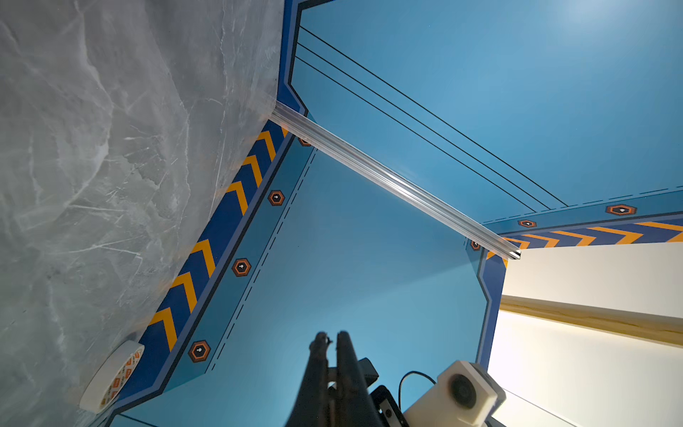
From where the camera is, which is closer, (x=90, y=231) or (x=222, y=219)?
(x=90, y=231)

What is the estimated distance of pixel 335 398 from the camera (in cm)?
6.3

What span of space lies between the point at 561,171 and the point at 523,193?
0.111m

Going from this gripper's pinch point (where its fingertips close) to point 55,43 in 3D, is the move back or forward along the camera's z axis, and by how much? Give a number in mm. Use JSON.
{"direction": "forward", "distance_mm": 33}

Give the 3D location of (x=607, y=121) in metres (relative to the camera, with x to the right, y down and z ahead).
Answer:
(0.445, -0.133, 0.387)

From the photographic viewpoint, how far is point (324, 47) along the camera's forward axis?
483mm

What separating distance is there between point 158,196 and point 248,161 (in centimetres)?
39.6

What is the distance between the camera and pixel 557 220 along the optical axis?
64.2 cm

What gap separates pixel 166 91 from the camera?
22.6cm

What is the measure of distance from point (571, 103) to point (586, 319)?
86.6cm

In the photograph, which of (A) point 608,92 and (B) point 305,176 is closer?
(A) point 608,92

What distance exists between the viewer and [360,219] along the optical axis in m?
0.739

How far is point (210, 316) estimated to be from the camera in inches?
22.99

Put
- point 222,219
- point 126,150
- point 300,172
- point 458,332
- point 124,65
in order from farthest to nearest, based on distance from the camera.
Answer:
point 458,332
point 300,172
point 222,219
point 126,150
point 124,65

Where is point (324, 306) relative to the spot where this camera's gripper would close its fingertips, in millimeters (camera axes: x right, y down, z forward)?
(-23, 200, 568)

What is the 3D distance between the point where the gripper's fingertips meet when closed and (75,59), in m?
0.206

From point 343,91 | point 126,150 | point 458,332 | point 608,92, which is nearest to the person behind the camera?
point 126,150

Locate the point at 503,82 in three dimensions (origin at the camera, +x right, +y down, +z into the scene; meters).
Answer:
(0.286, -0.199, 0.400)

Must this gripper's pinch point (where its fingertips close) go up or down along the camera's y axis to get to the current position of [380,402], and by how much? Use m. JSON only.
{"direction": "down", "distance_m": 0.127}

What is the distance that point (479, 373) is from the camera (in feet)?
0.669

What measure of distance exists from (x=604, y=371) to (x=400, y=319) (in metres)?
0.715

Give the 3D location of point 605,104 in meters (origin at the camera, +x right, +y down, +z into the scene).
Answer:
(0.419, -0.150, 0.367)

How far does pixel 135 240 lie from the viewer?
29.1cm

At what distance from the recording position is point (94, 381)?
1.158ft

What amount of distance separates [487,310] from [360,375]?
948 millimetres

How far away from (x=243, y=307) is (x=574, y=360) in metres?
1.144

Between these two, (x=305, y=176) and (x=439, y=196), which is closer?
(x=305, y=176)
